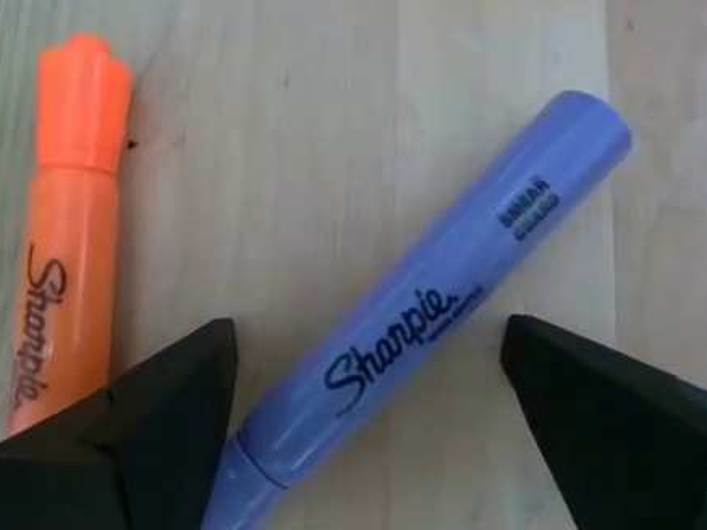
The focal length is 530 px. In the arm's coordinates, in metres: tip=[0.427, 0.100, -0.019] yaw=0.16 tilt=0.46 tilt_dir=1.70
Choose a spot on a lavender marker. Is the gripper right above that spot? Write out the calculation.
Lavender marker: at (448, 298)
Spot straight below the gripper: (369, 335)
Gap right in the picture ≈ 0.011 m
Gap up in the picture ≈ 0.007 m
Picture right, in the arm's axes = (cos(yaw), sin(yaw)) = (cos(0.16), sin(0.16)) = (0.987, 0.159)
Picture up, in the arm's axes = (-sin(yaw), cos(yaw)) = (-0.159, 0.987)
Move = gap right * picture right + gap up * picture up = 0.011 * (0.987, 0.159) + 0.007 * (-0.159, 0.987) = (0.010, 0.009) m
Target = tip + move = (0.427, 0.100) + (0.010, 0.009) = (0.437, 0.109) m
Distance to move = sqrt(0.010^2 + 0.009^2) = 0.013 m
Lined up (within 0.02 m)? 0.013 < 0.02, so yes
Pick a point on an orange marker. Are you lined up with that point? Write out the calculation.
Orange marker: at (65, 225)
Spot straight below the gripper: (369, 335)
Gap right in the picture ≈ -0.056 m
Gap up in the picture ≈ 0.020 m
Picture right, in the arm's axes = (cos(yaw), sin(yaw)) = (cos(0.16), sin(0.16)) = (0.987, 0.159)
Picture up, in the arm's axes = (-sin(yaw), cos(yaw)) = (-0.159, 0.987)
Move = gap right * picture right + gap up * picture up = -0.056 * (0.987, 0.159) + 0.020 * (-0.159, 0.987) = (-0.058, 0.011) m
Target = tip + move = (0.427, 0.100) + (-0.058, 0.011) = (0.369, 0.111) m
Distance to move = sqrt((-0.058)^2 + 0.011^2) = 0.059 m
Lined up (within 0.02 m)? 0.059 >= 0.02, so no
